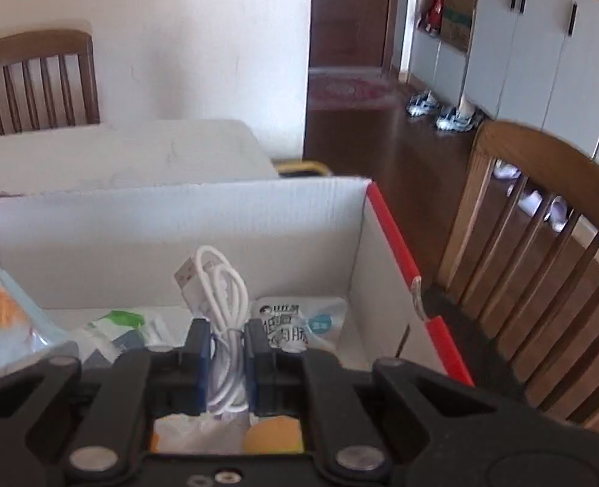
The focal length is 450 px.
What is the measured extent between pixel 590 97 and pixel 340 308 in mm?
1776

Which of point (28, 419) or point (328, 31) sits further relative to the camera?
point (328, 31)

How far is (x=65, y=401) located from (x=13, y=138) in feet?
1.998

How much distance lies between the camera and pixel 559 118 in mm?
1698

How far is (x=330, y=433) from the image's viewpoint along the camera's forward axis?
65 millimetres

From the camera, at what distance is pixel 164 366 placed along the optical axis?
9.9 centimetres

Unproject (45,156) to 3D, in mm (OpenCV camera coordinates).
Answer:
(-320, -110, 503)

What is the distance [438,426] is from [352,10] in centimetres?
309.7

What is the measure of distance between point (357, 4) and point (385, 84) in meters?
0.569

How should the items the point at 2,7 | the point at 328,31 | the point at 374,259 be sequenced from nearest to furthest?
the point at 374,259 → the point at 2,7 → the point at 328,31

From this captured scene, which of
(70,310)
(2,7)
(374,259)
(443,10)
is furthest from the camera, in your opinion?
(443,10)

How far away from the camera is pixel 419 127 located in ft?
7.971

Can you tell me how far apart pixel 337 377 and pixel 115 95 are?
4.161 ft

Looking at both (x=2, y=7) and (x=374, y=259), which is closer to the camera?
(x=374, y=259)

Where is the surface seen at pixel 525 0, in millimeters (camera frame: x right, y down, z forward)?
(1106, -1089, 1698)

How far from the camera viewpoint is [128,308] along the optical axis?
33.5 centimetres

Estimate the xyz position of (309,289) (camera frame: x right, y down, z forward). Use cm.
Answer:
(0.8, 3.6, 35.5)

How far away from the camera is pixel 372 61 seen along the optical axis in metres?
2.992

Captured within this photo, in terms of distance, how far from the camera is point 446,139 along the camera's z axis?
2.347 meters

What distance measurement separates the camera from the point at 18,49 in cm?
91.5

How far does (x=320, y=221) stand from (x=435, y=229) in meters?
1.538

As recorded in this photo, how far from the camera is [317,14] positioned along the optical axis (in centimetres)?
267.3

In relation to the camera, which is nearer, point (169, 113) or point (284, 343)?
point (284, 343)
